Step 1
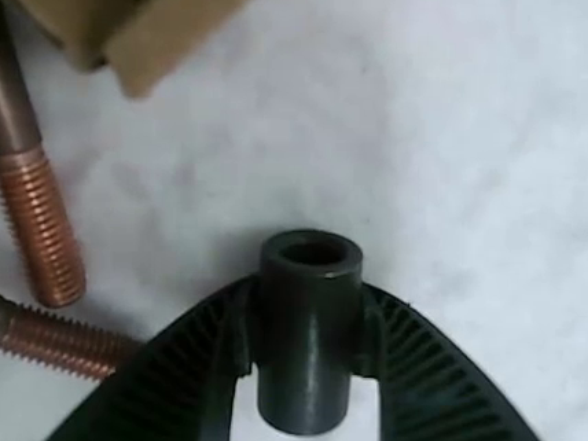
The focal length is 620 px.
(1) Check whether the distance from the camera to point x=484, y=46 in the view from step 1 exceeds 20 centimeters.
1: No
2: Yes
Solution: 1: No
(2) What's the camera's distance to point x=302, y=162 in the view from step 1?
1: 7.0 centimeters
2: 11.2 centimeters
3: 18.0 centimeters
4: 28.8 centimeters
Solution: 2: 11.2 centimeters
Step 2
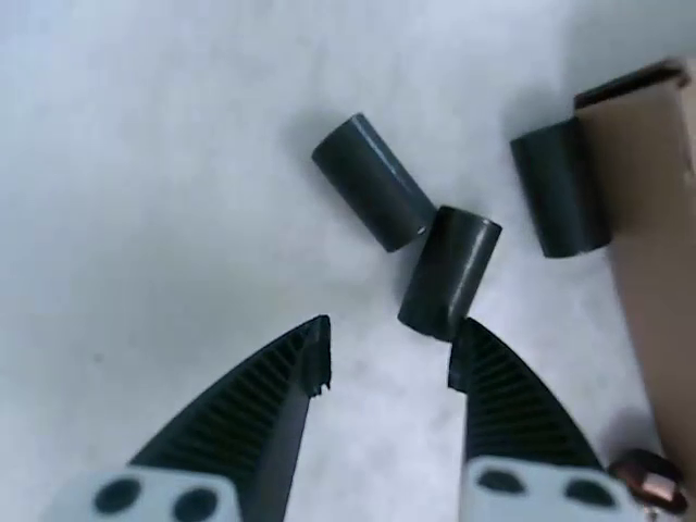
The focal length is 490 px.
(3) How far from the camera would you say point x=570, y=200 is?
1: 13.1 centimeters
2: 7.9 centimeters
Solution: 1: 13.1 centimeters
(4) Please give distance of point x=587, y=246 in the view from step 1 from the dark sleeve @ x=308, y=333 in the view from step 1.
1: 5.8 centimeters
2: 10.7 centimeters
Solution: 1: 5.8 centimeters
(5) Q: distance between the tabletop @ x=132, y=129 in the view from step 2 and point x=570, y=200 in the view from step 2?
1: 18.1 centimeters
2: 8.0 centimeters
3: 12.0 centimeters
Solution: 3: 12.0 centimeters
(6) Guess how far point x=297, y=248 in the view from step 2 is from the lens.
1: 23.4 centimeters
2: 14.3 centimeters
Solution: 2: 14.3 centimeters
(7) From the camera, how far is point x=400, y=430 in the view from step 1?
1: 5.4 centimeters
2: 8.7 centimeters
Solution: 2: 8.7 centimeters
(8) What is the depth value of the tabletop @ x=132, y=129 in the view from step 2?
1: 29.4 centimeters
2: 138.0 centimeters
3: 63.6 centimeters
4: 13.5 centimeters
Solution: 4: 13.5 centimeters
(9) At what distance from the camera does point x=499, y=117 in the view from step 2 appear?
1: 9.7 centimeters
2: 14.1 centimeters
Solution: 2: 14.1 centimeters
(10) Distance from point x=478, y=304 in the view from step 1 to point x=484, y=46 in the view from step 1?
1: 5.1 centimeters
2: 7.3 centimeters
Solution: 1: 5.1 centimeters
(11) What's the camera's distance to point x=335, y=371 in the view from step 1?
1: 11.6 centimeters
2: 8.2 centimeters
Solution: 1: 11.6 centimeters
